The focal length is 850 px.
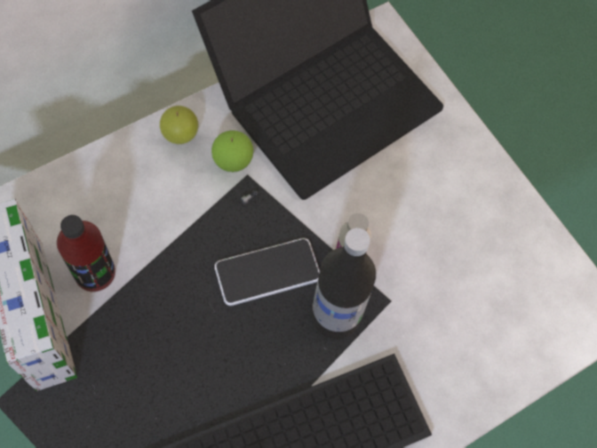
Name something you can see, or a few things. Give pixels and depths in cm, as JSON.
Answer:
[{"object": "bottle", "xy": [85, 253], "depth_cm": 117.7}, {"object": "laptop", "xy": [312, 84], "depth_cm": 145.4}, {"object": "box", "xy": [23, 296], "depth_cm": 111.9}, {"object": "phone", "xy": [266, 271], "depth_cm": 131.5}]

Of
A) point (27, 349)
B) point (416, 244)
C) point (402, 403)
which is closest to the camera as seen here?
point (27, 349)

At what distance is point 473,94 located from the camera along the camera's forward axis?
238.7 centimetres

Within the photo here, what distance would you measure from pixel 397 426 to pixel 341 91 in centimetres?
57.3

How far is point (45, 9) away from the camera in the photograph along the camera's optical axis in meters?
1.27

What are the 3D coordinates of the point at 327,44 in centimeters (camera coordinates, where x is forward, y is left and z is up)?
(147.4, -5.0, 31.2)

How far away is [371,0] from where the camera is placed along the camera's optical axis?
8.216ft

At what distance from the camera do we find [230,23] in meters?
1.35

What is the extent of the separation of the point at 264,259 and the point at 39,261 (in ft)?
1.10

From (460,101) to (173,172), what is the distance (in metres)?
0.51

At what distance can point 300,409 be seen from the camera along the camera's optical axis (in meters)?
1.23

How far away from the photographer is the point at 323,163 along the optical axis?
1394 millimetres

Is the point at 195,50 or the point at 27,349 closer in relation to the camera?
the point at 27,349

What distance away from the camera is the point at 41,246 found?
1.30m

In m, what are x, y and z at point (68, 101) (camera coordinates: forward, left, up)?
(1.492, 0.405, 0.215)

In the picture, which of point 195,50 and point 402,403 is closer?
point 402,403

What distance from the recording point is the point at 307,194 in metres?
1.37

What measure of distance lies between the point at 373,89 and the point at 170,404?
0.63 m
